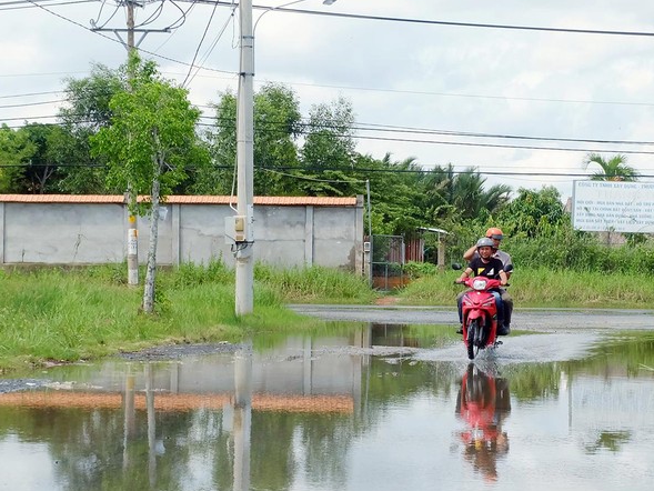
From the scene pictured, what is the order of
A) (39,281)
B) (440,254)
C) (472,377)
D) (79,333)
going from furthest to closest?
1. (440,254)
2. (39,281)
3. (79,333)
4. (472,377)

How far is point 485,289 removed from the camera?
15.3 meters

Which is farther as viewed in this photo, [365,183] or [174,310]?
[365,183]

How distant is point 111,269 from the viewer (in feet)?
118

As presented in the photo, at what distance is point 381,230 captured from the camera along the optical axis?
52146mm

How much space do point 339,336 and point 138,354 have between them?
513 centimetres

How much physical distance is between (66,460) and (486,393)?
17.0 feet

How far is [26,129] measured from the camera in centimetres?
6678

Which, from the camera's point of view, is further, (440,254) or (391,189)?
(391,189)

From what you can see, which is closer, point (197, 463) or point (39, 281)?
point (197, 463)

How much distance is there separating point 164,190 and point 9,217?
65.4 feet

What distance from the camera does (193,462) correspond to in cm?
745

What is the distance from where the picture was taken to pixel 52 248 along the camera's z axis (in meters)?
37.6

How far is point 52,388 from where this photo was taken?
438 inches

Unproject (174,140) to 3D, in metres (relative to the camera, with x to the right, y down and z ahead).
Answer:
(-2.51, -1.73, 18.46)

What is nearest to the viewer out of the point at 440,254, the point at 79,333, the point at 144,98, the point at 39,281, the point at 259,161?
the point at 79,333

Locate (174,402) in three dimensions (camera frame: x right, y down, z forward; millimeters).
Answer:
(-1407, 1453, 10321)

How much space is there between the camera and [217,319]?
19453 mm

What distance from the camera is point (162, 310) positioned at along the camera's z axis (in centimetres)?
1899

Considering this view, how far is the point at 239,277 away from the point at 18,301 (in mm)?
4457

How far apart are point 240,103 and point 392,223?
3309 centimetres

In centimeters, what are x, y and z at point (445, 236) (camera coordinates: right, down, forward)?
(421, -33, 3987)

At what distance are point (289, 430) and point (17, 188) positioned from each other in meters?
60.7
